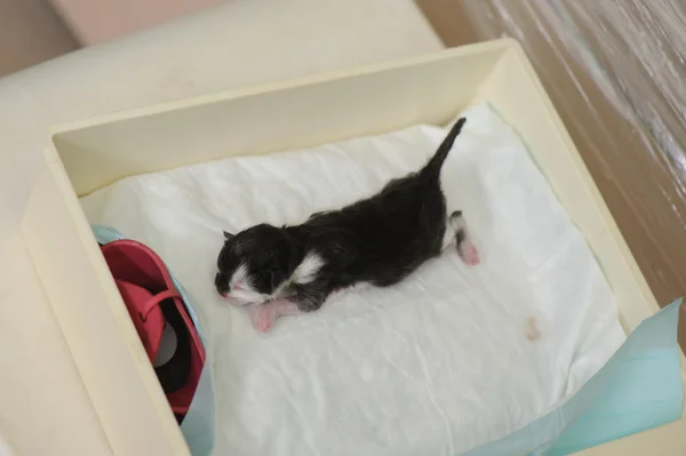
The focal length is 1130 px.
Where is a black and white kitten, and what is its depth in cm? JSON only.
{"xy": [343, 246], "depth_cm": 52.8}
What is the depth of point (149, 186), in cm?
54.6
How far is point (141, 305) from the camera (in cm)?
49.4
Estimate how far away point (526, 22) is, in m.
0.648
